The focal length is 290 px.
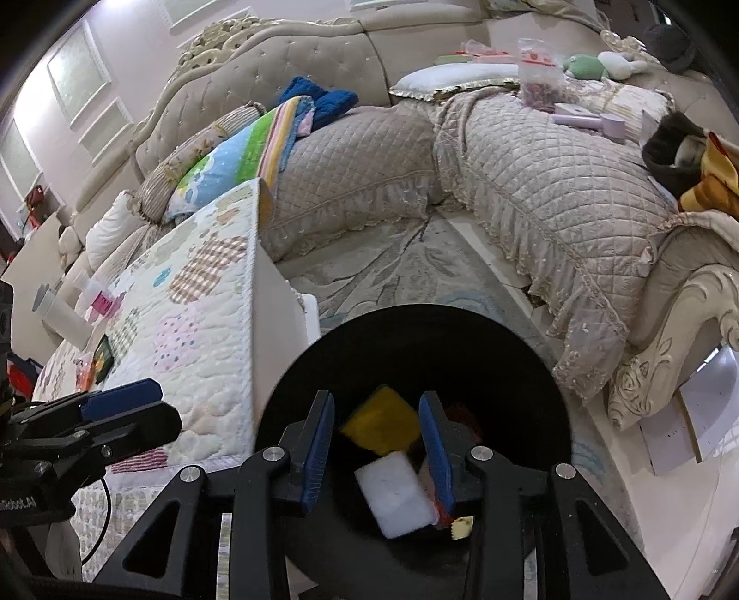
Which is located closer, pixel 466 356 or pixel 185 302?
pixel 466 356

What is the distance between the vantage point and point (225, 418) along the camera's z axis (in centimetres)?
17.6

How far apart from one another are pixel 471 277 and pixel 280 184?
2.292 ft

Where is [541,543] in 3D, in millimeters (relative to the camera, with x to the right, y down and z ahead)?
(46, 58, 50)

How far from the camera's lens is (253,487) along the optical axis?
60mm

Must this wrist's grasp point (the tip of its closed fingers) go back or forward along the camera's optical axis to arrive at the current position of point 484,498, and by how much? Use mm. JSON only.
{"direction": "back", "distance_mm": 69}

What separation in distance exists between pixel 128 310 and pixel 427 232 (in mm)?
927

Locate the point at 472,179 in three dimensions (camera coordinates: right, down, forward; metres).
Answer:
(0.315, -0.468, 0.768)

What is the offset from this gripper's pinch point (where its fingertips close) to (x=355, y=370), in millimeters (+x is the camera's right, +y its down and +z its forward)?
(-15, -1, 113)

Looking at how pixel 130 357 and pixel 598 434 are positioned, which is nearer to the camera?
pixel 130 357

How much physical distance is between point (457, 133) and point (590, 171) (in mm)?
536

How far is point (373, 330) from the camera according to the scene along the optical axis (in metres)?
0.214

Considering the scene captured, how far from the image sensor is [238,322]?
0.231 m

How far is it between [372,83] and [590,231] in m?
1.365

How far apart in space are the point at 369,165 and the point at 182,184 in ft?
2.313

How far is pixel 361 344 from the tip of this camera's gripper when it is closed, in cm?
9.6

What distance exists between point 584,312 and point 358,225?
0.842 metres

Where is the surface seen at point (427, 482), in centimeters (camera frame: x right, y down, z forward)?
(5.8, 16.1, 26.3)

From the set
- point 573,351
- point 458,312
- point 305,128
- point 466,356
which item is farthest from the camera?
point 305,128

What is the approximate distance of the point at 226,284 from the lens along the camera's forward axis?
26.6 cm

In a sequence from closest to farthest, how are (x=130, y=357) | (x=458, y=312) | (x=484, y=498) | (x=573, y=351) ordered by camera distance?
(x=484, y=498), (x=458, y=312), (x=130, y=357), (x=573, y=351)

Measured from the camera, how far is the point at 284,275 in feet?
3.381

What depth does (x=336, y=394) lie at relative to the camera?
24.7 cm

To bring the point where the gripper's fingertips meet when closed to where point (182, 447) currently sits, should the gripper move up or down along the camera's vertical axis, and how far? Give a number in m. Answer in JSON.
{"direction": "down", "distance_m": 0.054}

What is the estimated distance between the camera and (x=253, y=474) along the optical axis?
0.065 m

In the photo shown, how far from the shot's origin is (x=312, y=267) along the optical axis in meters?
1.012

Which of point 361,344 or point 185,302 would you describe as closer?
point 361,344
